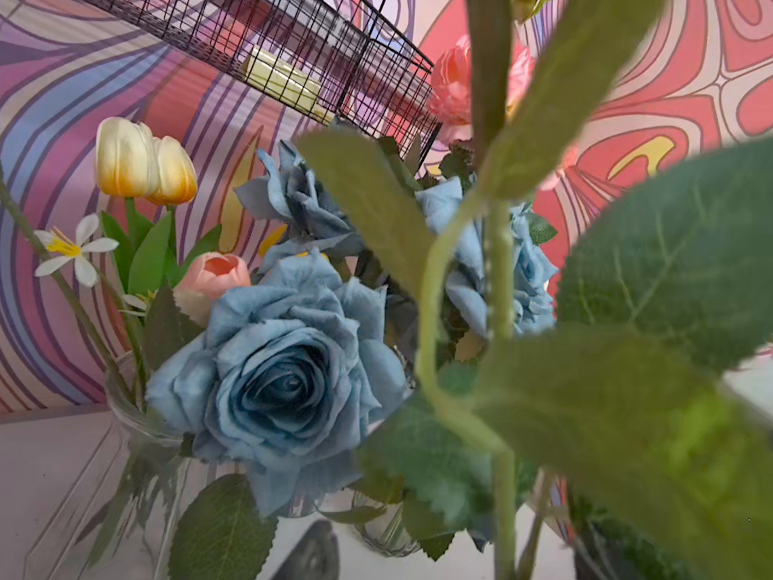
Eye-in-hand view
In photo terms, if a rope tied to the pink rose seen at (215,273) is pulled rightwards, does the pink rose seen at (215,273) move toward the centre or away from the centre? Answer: toward the centre
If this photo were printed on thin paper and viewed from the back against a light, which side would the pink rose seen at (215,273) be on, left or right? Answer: right
